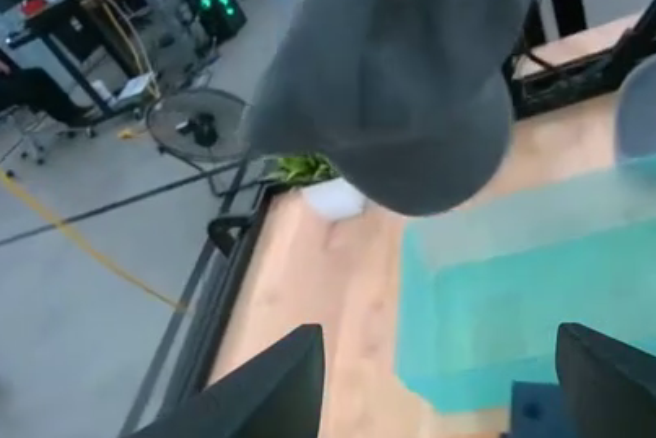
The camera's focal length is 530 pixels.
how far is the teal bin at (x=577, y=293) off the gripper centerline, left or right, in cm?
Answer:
In the left-right direction, the teal bin at (x=577, y=293) is displaced from the claw by 15.9 cm right.
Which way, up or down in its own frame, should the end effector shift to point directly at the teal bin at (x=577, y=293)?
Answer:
To aim directly at the teal bin at (x=577, y=293), the end effector must shift, in its own frame, down.
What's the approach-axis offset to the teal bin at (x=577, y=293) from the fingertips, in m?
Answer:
In the gripper's forward direction, the gap from the tips to the teal bin at (x=577, y=293) measures 0.330 m.
